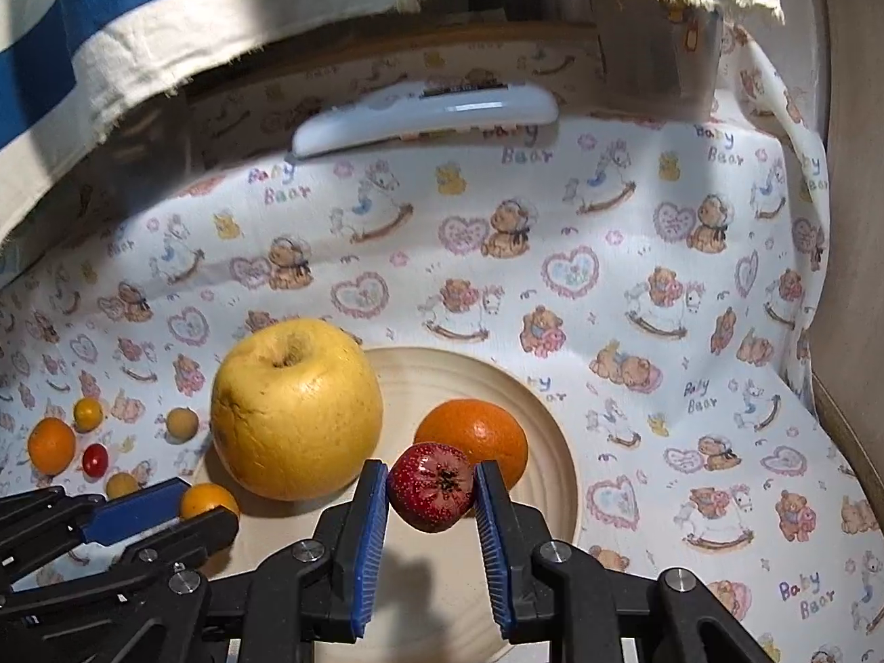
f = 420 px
- the small dark red speckled fruit near (429,483) broader than 5 centimetres
Yes or no?
= No.
- what's the real distance the small dark red speckled fruit near (429,483) to the small orange fruit near (199,499)
I need it in cm. Just the number.
= 11.4
- Now determine: the small orange fruit near (199,499) or the small dark red speckled fruit near (429,483), which is farther from the camera?
= small orange fruit
